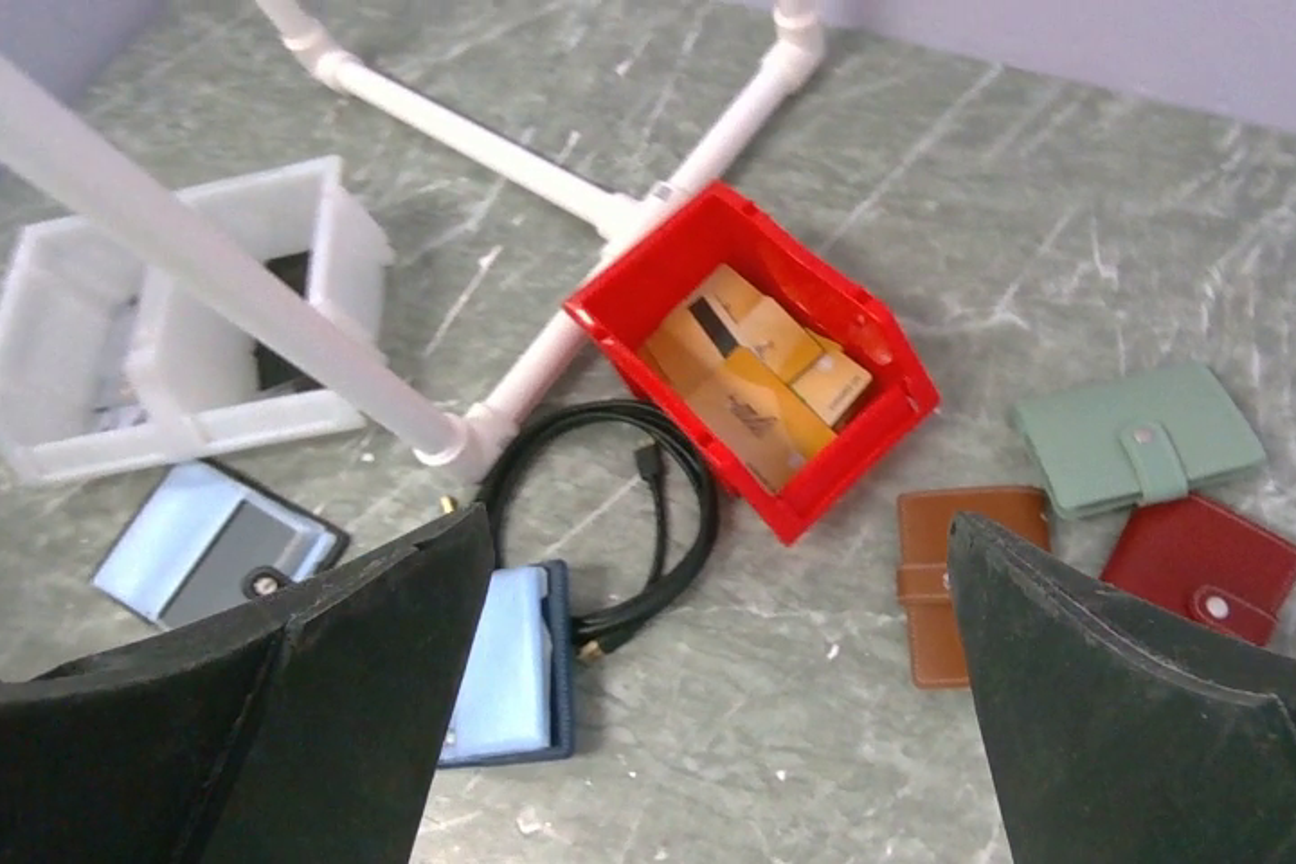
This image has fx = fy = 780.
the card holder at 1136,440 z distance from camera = 0.406 m
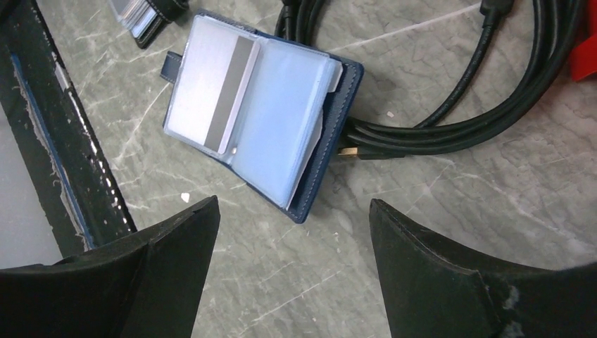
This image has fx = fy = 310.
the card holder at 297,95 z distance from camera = 0.183 m
